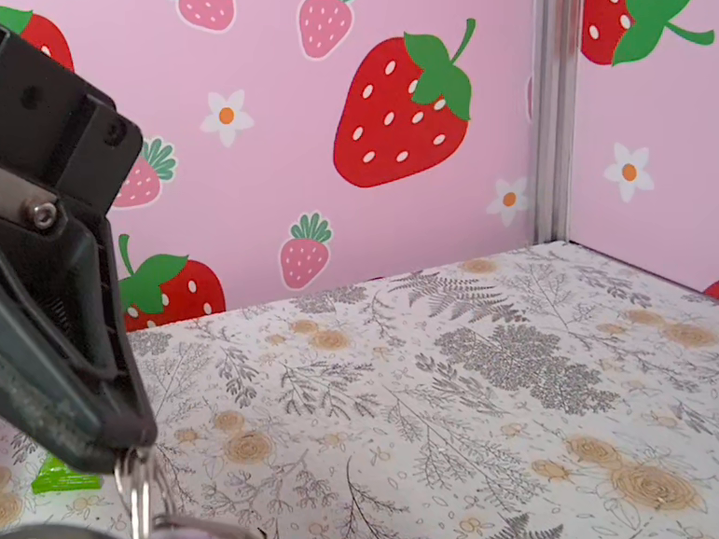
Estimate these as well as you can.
Prompt: depth of point <390, 125>
[mm]
Response: approximately 831mm

Prompt: How far from point <573, 246> is point <321, 141> in mm?
Response: approximately 325mm

Prompt: How much distance separates the camera from point <640, 449> in mm?
Response: approximately 534mm

Prompt: Give me the depth of point <616, 452>. [mm]
Response: approximately 530mm

Prompt: Would you say point <559, 461> or point <415, 317> is farther from the camera?
Response: point <415, 317>

Prompt: Need depth of point <321, 141> from the camera. [mm]
Response: approximately 797mm

